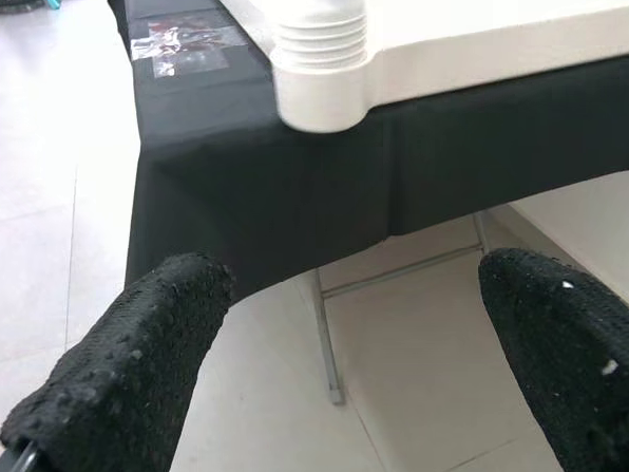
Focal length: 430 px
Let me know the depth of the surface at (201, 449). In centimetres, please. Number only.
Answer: 82.5
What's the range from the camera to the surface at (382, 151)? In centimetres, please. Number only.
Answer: 27.6
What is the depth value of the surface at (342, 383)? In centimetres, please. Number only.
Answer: 91.5
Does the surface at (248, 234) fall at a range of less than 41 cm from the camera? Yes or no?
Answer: Yes.
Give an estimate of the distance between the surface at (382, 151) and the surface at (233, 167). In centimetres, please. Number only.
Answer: 9.6
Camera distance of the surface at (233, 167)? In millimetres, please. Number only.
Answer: 251
